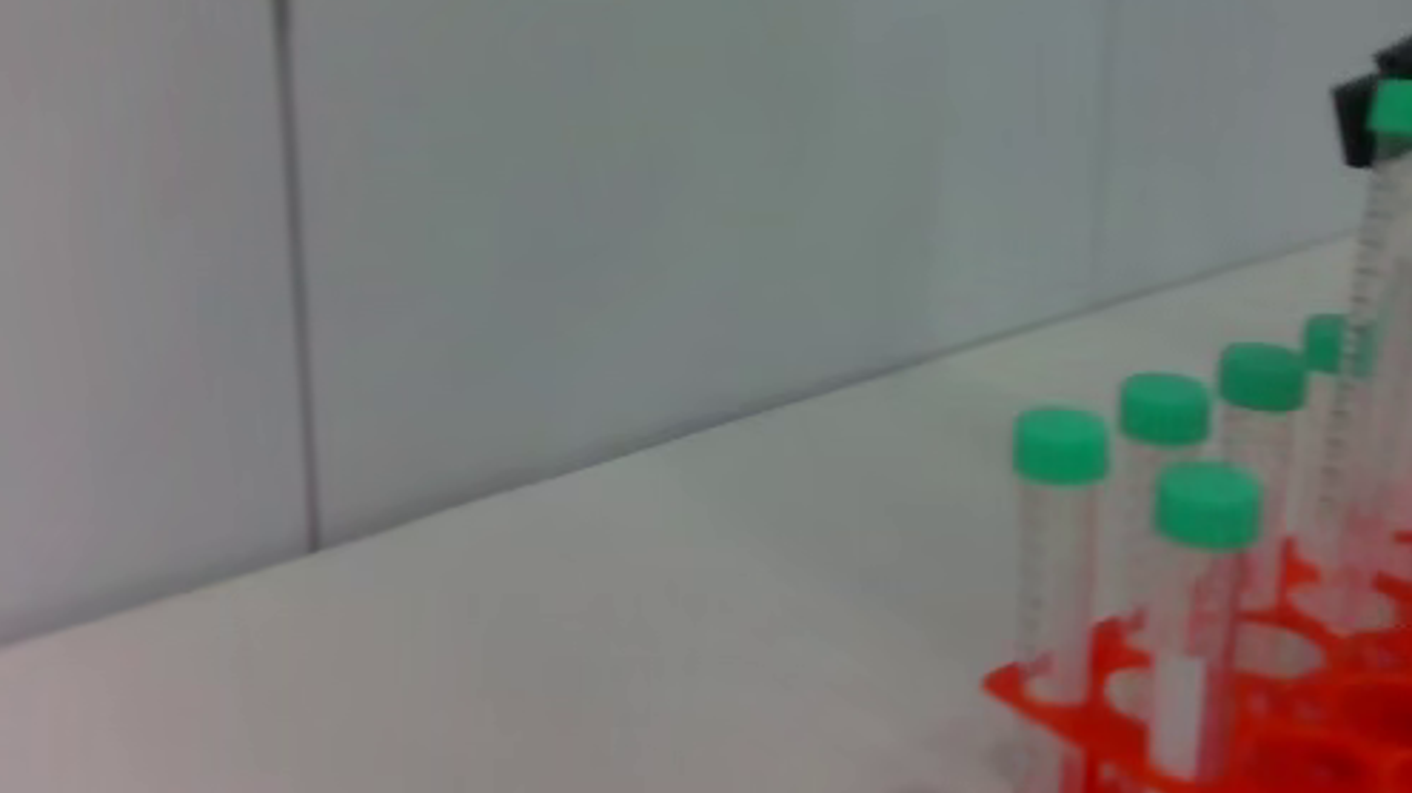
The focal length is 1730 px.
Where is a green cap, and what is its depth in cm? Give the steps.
Position in the image: (1210, 503)
Endpoints: (1156, 506), (1259, 506)
Apparent size = 1259 - 1156 = 103 px
Physical size ≈ 2.0 cm
Depth = focal length · physical size / apparent size = 1730 · 2.0 / 103 = 33.6 cm
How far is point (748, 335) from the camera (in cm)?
67.5
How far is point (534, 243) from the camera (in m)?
0.601
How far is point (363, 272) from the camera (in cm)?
56.3
